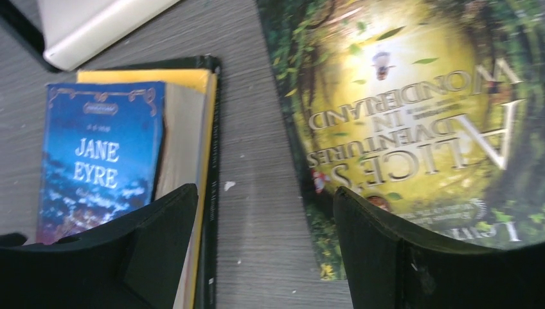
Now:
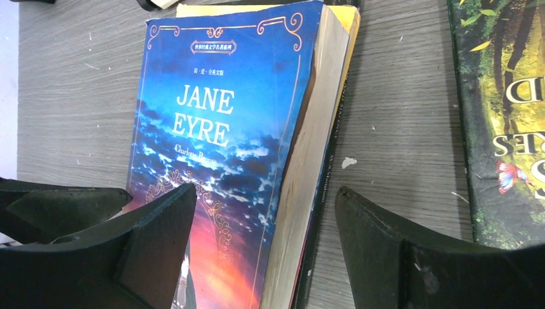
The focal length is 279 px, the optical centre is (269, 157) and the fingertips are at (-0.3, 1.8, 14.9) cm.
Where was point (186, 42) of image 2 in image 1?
[80, 104]
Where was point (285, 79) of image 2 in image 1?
[148, 136]
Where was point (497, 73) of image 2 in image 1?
[303, 110]
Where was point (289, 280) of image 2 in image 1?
[190, 288]
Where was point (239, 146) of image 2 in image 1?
[124, 187]
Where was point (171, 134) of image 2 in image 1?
[73, 180]
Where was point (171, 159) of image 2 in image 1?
[74, 202]
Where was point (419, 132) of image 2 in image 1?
[272, 155]
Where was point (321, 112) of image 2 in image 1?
[183, 156]
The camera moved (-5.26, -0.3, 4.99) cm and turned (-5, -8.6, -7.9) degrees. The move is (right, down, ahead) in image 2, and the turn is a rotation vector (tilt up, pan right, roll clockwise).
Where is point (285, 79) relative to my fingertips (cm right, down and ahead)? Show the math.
In image 1: (148, 136)
Lens distortion: small
With the camera's turn undone = (148, 136) rotated by (5, 8.6, 7.9) degrees = (199, 100)
Shift in x = 199 - 285 = -86 px
Pixels from centre = 199 - 269 = -70 px
Depth = (focal length × move right - pixels from centre × move ahead) / shift = (279 × (-5.26) - (-70) × 4.99) / (-86) = (-1467.54 - (-349.3)) / (-86) = -1118.24 / (-86) = 13.0 cm
Right of the camera = (x - centre x) × depth / focal length = (285 - 269) × 13.0 / 279 = 0.7 cm
Down from the camera = (y - centre y) × depth / focal length = (79 - 157) × 13.0 / 279 = -3.6 cm
Offset = (right, down, depth) - fingertips = (0.7, -3.6, 13.0) - (-0.3, 1.8, 14.9) = (1.0, -5.4, -1.9) cm
Between the fingers? no
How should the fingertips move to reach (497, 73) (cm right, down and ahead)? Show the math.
In image 1: (303, 110)
Lens distortion: small
With the camera's turn undone = (303, 110) rotated by (5, 8.6, 7.9) degrees = (356, 91)
Shift in x = 356 - 497 = -141 px
Pixels from centre = 356 - 269 = 87 px
Depth = (focal length × move right - pixels from centre × move ahead) / shift = (279 × (-5.26) - 87 × 4.99) / (-141) = (-1467.54 - 434.13) / (-141) = -1901.67 / (-141) = 13.5 cm
Right of the camera ≈ 11.2 cm
Down from the camera ≈ -4.1 cm
Offset = (right, down, depth) - fingertips = (11.2, -4.1, 13.5) - (-0.3, 1.8, 14.9) = (11.5, -5.9, -1.4) cm
Between the fingers? no
